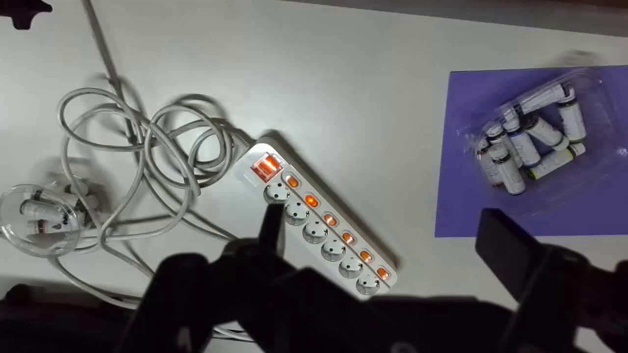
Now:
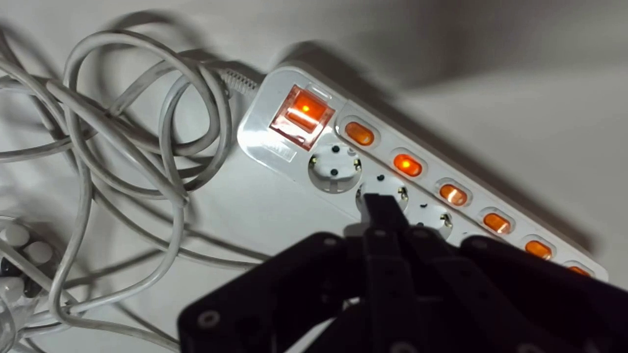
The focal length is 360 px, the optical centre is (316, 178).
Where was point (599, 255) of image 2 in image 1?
[400, 267]
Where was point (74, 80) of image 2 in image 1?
[157, 120]
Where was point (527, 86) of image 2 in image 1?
[376, 176]
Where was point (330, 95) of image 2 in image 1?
[282, 160]
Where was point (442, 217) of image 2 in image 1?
[325, 231]
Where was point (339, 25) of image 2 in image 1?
[295, 127]
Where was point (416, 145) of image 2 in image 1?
[317, 192]
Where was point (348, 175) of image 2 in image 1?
[282, 198]
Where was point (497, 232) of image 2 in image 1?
[347, 242]
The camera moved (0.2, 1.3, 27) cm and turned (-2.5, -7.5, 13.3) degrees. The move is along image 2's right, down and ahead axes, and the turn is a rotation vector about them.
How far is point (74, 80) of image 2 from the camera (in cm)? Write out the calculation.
Match in image 1: (157, 120)
Lens distortion: small
With the camera's turn undone = (157, 120) rotated by (2.5, 7.5, -13.3) degrees = (199, 138)
Shift in x = 199 - 74 = 125 px
Pixels from centre = 199 - 316 = -117 px
Depth = (focal length * move right - pixels from centre * move ahead) / shift = (360 * 0.2 - (-117) * 27) / 125 = (72 - (-3159)) / 125 = 3231 / 125 = 25.8 cm
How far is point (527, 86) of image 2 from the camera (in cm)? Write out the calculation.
Match in image 1: (376, 176)
Lens distortion: small
With the camera's turn undone = (376, 176) rotated by (2.5, 7.5, -13.3) degrees = (422, 140)
Shift in x = 422 - 527 = -105 px
Pixels from centre = 422 - 316 = 106 px
Depth = (focal length * move right - pixels from centre * move ahead) / shift = (360 * 0.2 - 106 * 27) / (-105) = (72 - 2862) / (-105) = -2790 / (-105) = 26.6 cm
